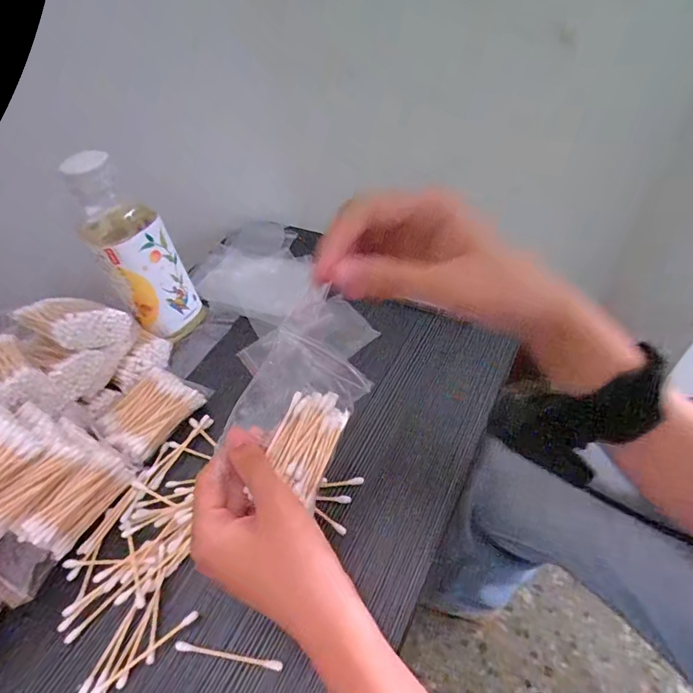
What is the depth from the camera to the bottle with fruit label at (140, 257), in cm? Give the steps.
Edge pixels: (70, 155), (190, 332)
Actual size across the line of sight ≈ 20.1 cm
Apparent size = √((190 - 70)² + (332 - 155)²) = 214 px
Focal length ≈ 440 px
Depth = focal length · actual size / apparent size = 440 · 20.1 / 214 = 41.3 cm
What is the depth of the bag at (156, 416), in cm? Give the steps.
Edge pixels: (113, 447), (181, 380)
Actual size across the line of sight ≈ 8.5 cm
Apparent size = √((181 - 113)² + (447 - 380)²) = 95 px
Depth = focal length · actual size / apparent size = 440 · 8.5 / 95 = 39.4 cm
